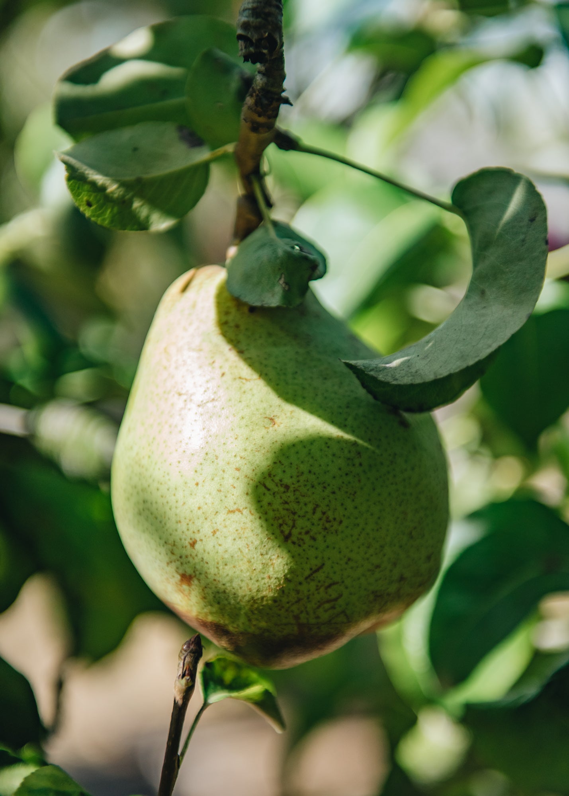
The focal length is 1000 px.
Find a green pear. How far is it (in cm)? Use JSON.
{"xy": [271, 479], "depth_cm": 21.6}
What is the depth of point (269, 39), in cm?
20.1
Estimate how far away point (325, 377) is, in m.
0.232
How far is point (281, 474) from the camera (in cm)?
21.6
